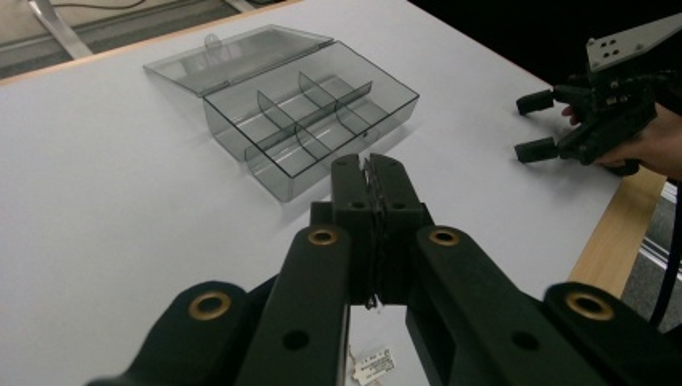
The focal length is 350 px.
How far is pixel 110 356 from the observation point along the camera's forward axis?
21.8 centimetres

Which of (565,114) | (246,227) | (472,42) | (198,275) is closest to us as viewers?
(198,275)

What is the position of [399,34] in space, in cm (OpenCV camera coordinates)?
(9.1, -24.6, 53.9)

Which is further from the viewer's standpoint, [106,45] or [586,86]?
[106,45]

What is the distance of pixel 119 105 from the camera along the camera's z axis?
0.351m

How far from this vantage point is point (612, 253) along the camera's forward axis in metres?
0.356

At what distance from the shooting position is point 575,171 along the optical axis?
0.415 meters

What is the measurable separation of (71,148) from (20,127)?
5.4 cm

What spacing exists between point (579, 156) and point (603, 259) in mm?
107

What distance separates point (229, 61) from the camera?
404 millimetres

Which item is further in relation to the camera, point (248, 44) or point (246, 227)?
point (248, 44)

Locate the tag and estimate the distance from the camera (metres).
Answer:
(370, 365), 0.242 metres

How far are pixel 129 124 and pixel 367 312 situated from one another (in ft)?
0.934

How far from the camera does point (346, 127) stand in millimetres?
382

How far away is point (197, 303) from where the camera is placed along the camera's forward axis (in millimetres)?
60

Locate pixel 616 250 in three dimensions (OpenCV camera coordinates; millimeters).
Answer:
(288, 59, 361)

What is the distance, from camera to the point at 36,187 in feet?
0.916

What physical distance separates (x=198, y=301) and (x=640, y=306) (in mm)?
1400

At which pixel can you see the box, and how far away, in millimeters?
[311,121], 360 millimeters
